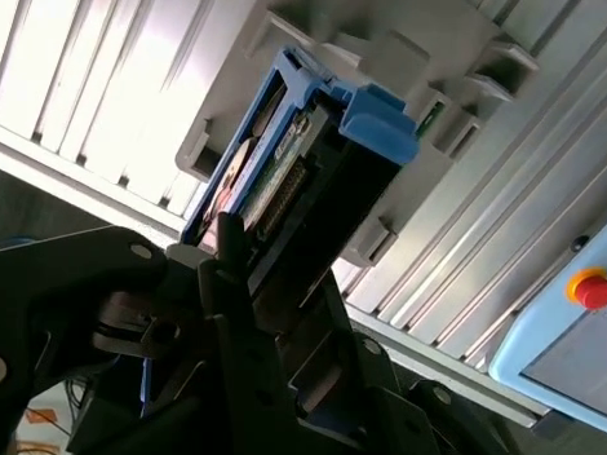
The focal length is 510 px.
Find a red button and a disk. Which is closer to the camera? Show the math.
Red button: at (594, 290), depth ≈ 43.7 cm
Disk: at (305, 167), depth ≈ 13.1 cm
Depths: 13.1 < 43.7
Answer: disk
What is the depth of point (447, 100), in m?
0.38
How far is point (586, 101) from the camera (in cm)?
41.5
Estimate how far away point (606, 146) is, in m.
0.43
